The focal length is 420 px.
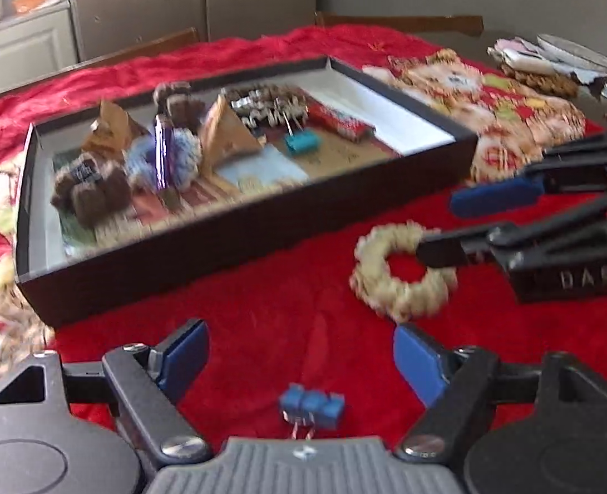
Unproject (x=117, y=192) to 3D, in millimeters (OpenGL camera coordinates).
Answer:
(-126, 36, -259)

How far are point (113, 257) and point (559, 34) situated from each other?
43.34 inches

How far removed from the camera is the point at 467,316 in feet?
0.702

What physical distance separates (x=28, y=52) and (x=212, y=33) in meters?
0.777

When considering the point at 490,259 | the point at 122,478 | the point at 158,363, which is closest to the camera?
the point at 122,478

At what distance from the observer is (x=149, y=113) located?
1.183 feet

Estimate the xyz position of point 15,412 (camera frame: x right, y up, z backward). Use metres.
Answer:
(-0.056, -0.033, -0.061)

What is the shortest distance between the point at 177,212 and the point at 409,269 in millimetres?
154

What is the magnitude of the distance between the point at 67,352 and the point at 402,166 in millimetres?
230

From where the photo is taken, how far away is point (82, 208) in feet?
0.795

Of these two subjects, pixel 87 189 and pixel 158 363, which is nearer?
pixel 158 363

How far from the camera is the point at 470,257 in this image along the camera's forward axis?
191 millimetres

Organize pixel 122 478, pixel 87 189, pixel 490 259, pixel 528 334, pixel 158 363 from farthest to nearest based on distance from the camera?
pixel 87 189, pixel 528 334, pixel 490 259, pixel 158 363, pixel 122 478

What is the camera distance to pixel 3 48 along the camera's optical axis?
1169 mm

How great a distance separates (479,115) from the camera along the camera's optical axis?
16.25 inches

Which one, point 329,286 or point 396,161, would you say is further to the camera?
point 396,161

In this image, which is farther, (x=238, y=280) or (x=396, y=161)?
(x=396, y=161)

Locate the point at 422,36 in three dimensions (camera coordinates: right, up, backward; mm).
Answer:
(245, 429, -746)

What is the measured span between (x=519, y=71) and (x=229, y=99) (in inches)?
20.25

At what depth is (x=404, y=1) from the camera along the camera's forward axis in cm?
118.8

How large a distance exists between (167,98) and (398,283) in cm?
24.8

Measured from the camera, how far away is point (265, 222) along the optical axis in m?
0.231

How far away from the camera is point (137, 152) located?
0.294 meters
